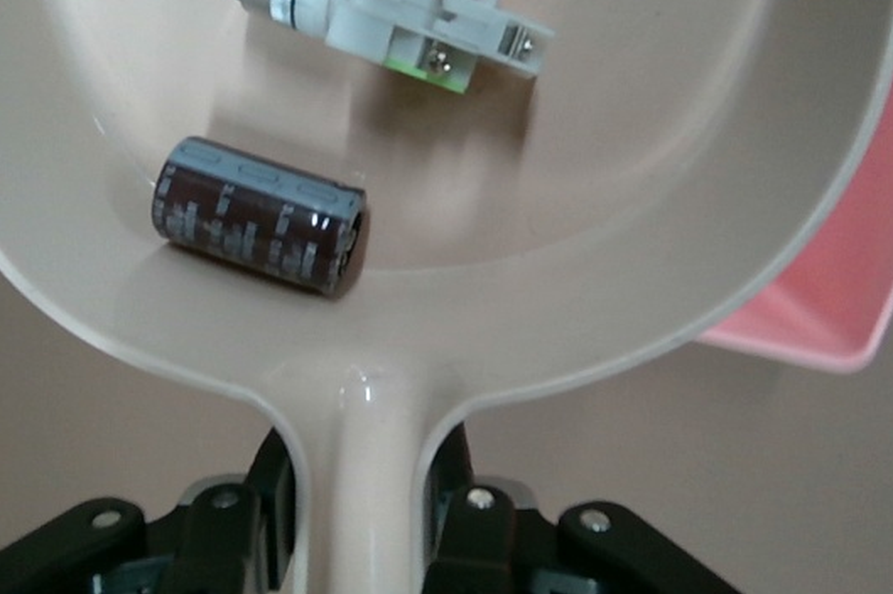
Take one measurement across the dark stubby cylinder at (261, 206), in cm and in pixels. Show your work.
True size ≈ 3.2 cm
Edges: (242, 268), (275, 165)
Apparent size = √((275 - 242)² + (268 - 165)²) = 108 px
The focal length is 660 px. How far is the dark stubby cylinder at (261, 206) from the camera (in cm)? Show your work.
Distance from the camera = focal length × true size / apparent size = 660 × 3.2 / 108 = 19.6 cm
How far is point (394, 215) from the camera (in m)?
0.212
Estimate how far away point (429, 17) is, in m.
0.184
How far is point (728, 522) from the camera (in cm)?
43.8
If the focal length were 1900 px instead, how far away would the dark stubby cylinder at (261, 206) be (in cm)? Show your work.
Distance from the camera = focal length × true size / apparent size = 1900 × 3.2 / 108 = 56.3 cm
